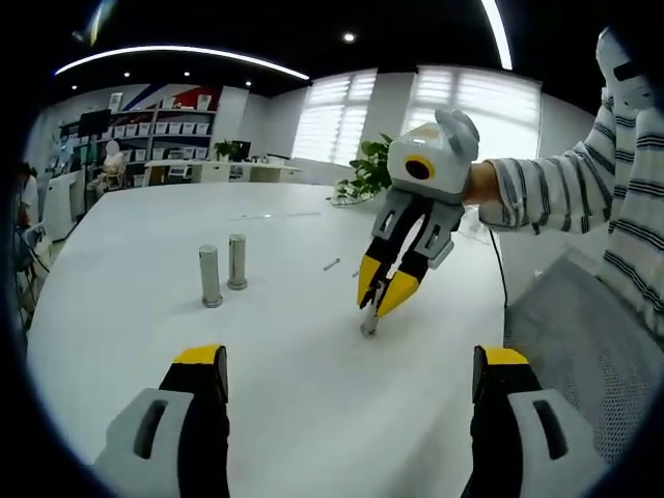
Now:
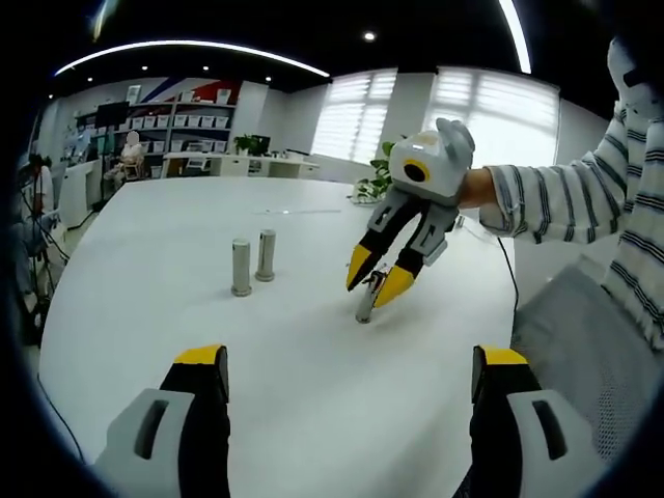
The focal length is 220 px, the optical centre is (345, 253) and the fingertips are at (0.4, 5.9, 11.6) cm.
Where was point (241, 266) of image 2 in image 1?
[210, 274]
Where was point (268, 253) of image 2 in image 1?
[238, 260]
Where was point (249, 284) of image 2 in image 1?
[220, 294]
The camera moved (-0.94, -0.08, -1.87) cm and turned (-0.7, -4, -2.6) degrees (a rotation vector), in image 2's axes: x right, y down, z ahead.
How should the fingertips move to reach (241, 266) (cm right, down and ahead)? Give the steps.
Same point in image 1: (210, 274)
Lens distortion: too large to triangulate
Estimated depth ≈ 22.0 cm
Right of the camera ≈ -11.4 cm
Down from the camera ≈ 1.4 cm
From the fingertips = (right, down, depth) - fingertips = (-11.4, 1.4, 22.0) - (0.4, 5.9, 11.6) = (-11.8, -4.5, 10.4) cm
Between the fingers? no
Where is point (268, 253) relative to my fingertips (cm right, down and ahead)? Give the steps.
Same point in image 1: (238, 260)
Lens distortion: too large to triangulate
Estimated depth ≈ 26.0 cm
Right of the camera ≈ -9.6 cm
Down from the camera ≈ 0.0 cm
From the fingertips = (right, down, depth) - fingertips = (-9.6, 0.0, 26.0) - (0.4, 5.9, 11.6) = (-10.0, -5.9, 14.4) cm
Between the fingers? no
